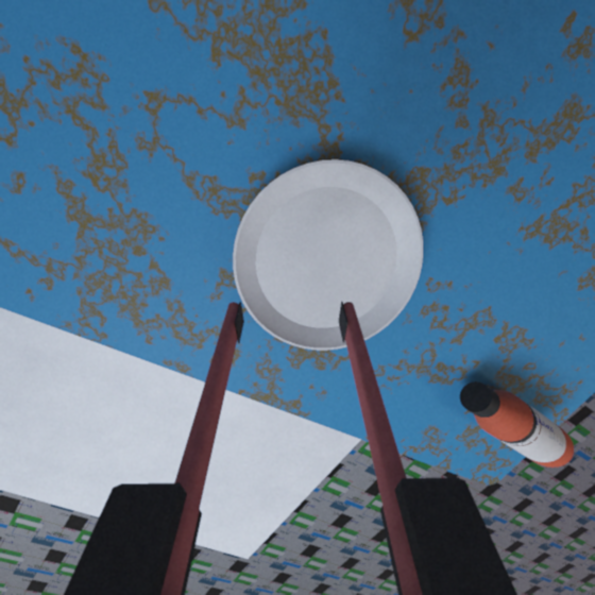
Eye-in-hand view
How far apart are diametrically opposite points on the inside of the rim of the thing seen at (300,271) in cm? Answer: 14.5
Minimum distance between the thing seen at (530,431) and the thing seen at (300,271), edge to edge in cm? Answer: 11.8
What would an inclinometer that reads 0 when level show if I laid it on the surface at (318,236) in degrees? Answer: 0
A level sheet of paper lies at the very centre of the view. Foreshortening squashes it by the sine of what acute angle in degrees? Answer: 69
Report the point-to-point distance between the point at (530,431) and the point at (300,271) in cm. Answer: 26.1
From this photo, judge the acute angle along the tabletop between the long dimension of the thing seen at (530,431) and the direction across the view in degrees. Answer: 35
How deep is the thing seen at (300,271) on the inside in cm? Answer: 1.1
